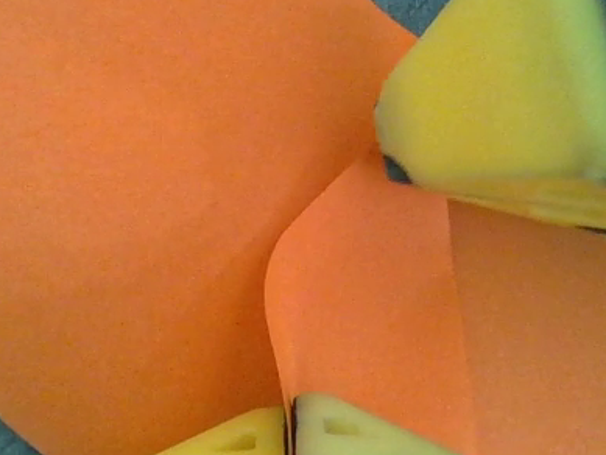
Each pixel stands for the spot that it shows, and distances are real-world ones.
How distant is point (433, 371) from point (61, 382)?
0.203 feet

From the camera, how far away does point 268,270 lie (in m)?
0.10

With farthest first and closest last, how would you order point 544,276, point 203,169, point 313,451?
point 544,276 > point 203,169 > point 313,451

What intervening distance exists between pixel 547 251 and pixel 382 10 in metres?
0.06

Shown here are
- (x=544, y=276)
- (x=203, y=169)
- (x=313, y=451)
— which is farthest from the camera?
(x=544, y=276)

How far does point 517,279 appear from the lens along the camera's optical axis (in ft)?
0.39

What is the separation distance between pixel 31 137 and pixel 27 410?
0.04 meters

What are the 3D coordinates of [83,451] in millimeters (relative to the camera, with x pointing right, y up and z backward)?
(-30, -31, -85)

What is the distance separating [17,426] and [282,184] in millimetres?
53

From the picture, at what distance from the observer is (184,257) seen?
94 mm

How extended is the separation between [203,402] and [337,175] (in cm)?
4.4

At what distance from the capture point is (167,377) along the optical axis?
0.298 feet

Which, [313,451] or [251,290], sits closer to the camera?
[313,451]

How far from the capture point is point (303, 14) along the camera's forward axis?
0.362 ft

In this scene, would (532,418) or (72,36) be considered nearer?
(72,36)

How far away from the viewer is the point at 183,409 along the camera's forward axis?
91mm

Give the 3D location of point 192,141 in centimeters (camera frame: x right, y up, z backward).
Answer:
(-1.8, 1.4, -9.8)

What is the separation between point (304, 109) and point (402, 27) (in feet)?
0.10

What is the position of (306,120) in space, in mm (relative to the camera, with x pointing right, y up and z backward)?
(1, 19, -107)

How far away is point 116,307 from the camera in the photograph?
8.9 centimetres

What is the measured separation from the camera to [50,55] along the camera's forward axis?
0.09 meters

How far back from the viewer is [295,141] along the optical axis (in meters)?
0.10

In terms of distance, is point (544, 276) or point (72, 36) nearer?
point (72, 36)
